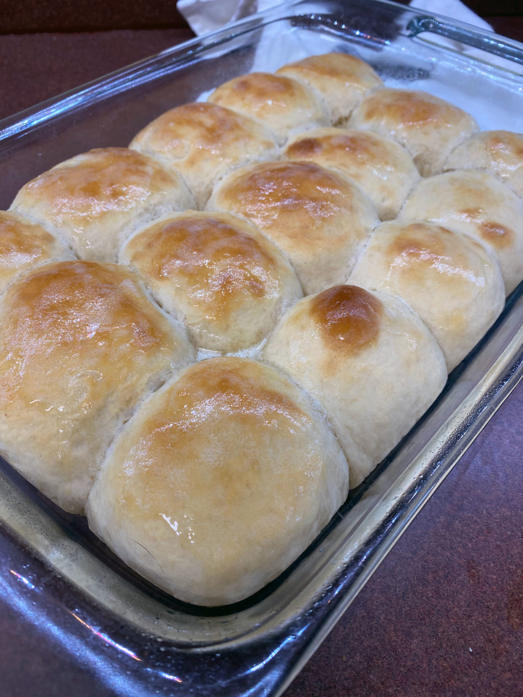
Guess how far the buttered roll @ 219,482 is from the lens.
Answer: roughly 180 mm
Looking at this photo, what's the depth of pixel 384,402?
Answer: roughly 210 mm
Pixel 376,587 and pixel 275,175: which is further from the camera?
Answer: pixel 275,175
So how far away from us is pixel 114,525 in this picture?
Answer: roughly 189 mm
